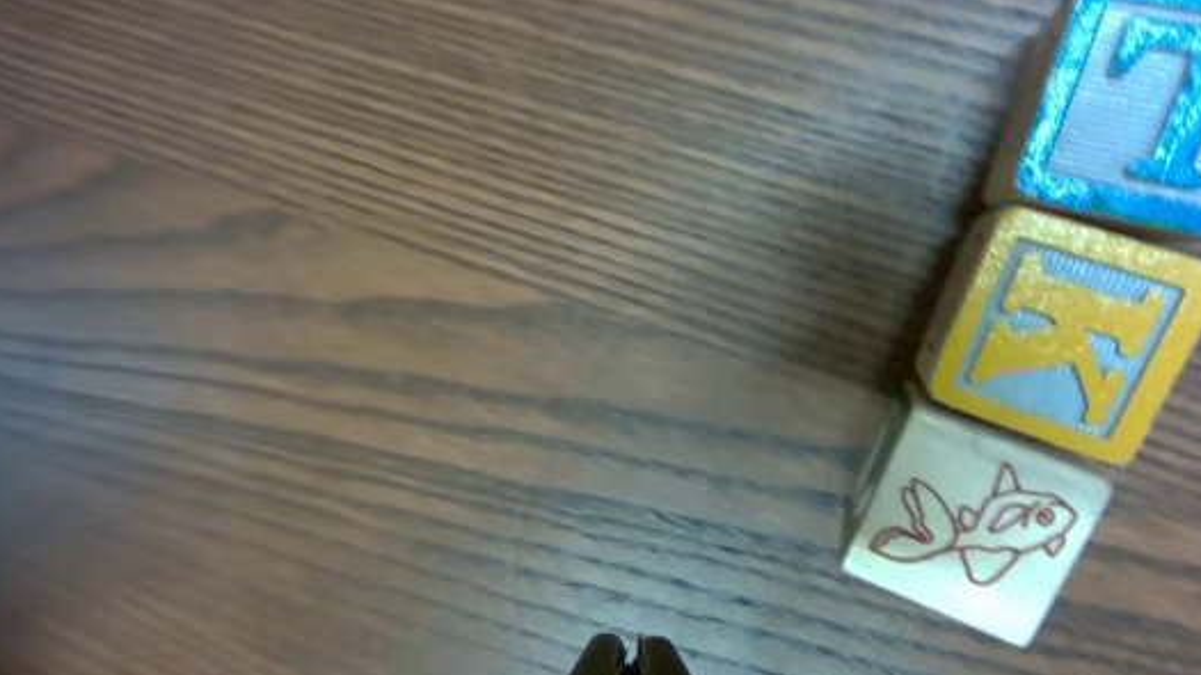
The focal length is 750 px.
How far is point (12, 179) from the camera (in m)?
0.196
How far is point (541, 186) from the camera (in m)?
0.154
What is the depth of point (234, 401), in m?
0.188
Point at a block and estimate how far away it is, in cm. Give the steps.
Location: (1074, 314)
Edge pixels: (1029, 433), (1104, 229)
Span in the image = √((1104 - 1029)² + (433 - 229)²) = 217 px
Actual span ≈ 3.0 cm
Depth = focal length × actual span / span in the image = 750 × 3.0 / 217 = 10.4 cm
